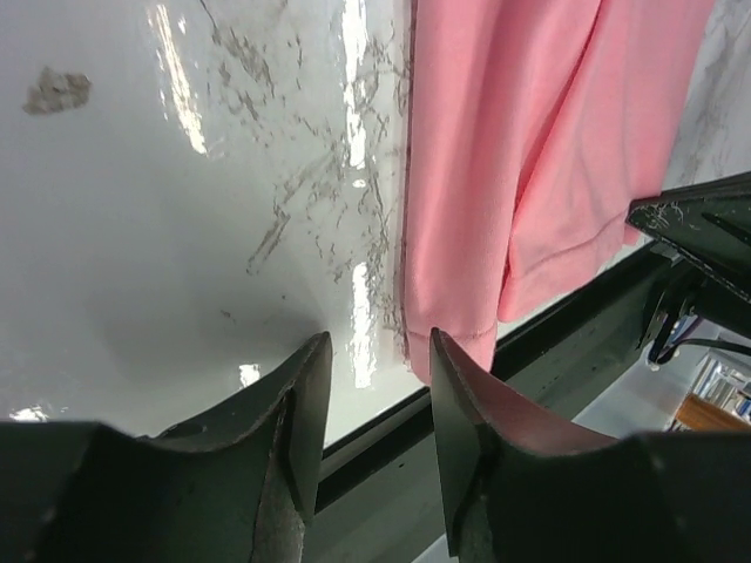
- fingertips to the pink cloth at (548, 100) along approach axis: 6.9 centimetres
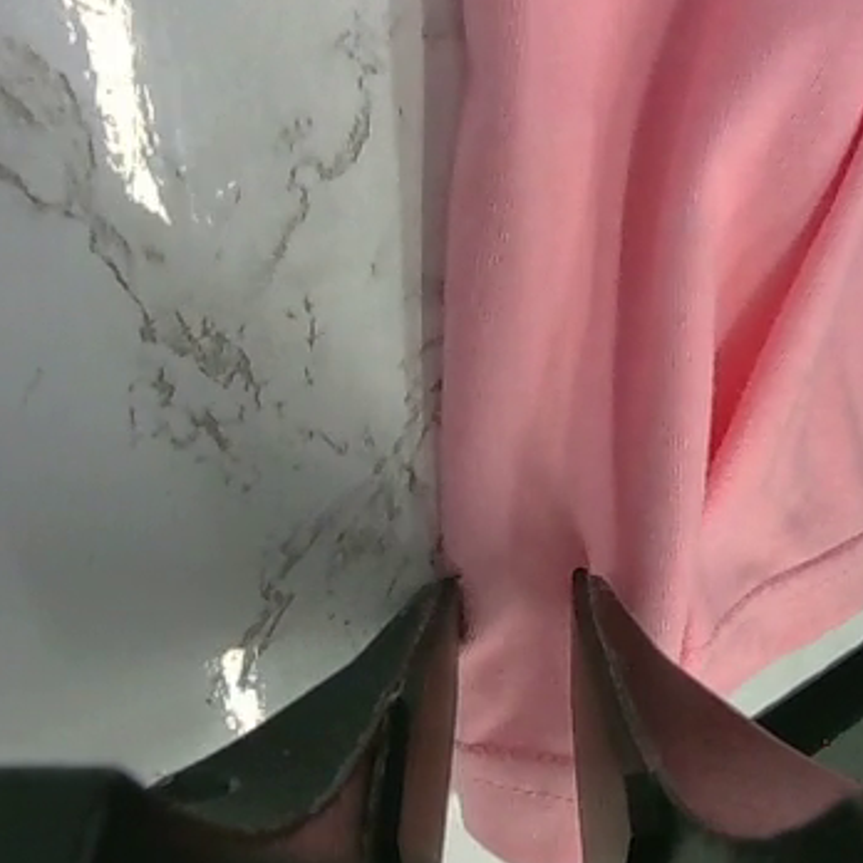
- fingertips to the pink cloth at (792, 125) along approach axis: 4.6 centimetres
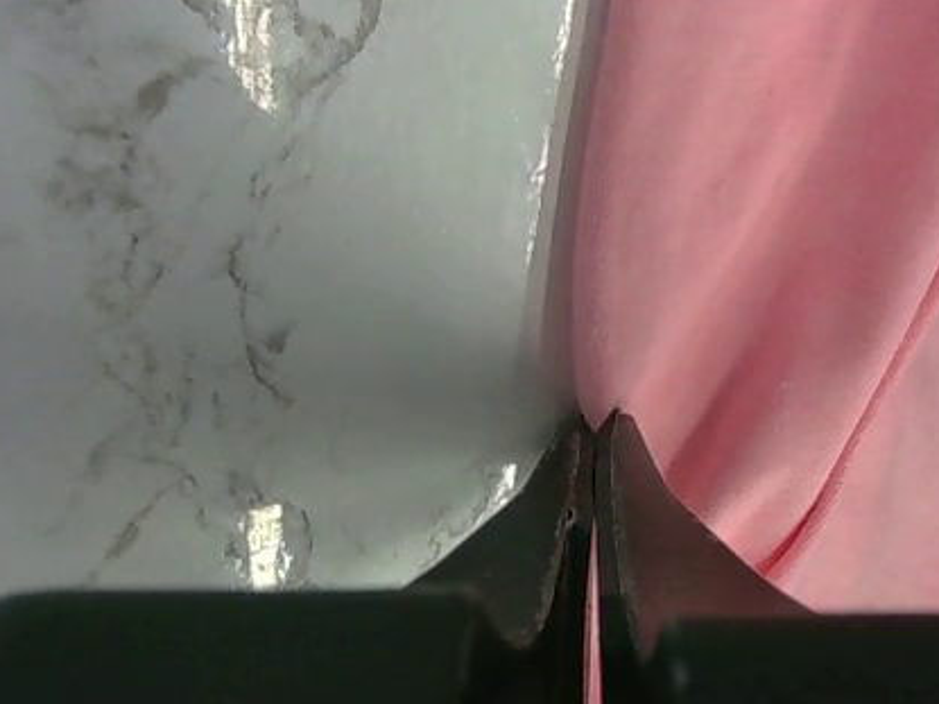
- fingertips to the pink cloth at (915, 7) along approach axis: 5.7 centimetres
